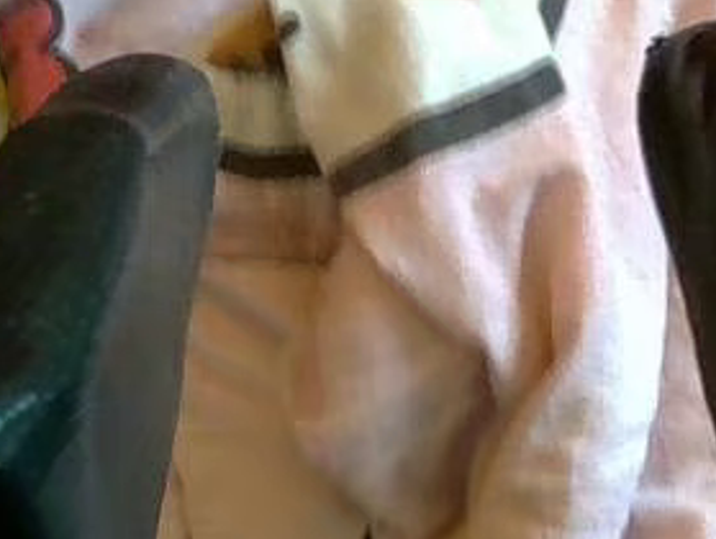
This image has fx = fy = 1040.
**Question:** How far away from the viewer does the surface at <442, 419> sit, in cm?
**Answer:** Roughly 24.0 centimeters

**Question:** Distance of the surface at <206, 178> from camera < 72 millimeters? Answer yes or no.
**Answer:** No

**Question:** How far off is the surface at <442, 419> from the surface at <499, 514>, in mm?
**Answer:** Roughly 26 millimeters

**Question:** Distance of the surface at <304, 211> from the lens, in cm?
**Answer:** Roughly 26.2 centimeters

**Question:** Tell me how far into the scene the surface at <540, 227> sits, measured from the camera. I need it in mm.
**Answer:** Roughly 232 millimeters

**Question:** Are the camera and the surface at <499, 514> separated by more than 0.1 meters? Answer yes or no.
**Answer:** Yes

